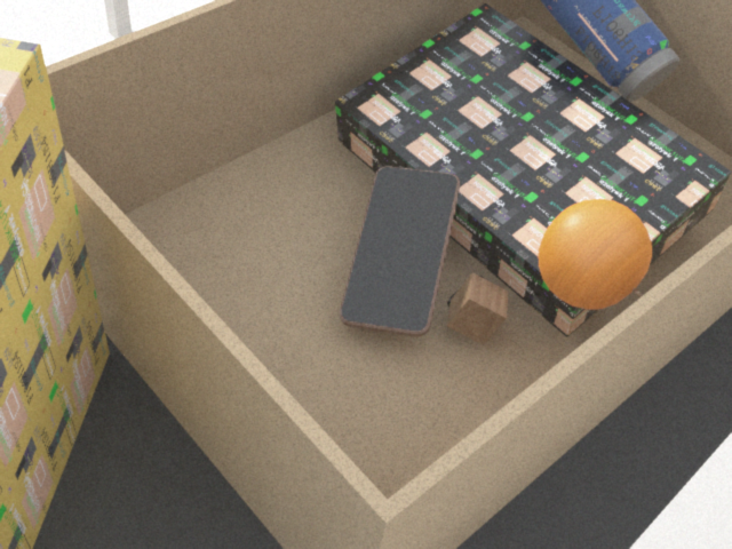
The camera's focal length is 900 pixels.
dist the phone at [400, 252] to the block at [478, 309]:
0.08 m
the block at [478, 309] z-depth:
0.69 m
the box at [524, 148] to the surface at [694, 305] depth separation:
0.13 m
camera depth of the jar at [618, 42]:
0.78 m
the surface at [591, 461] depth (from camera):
0.66 m
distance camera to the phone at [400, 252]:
0.72 m
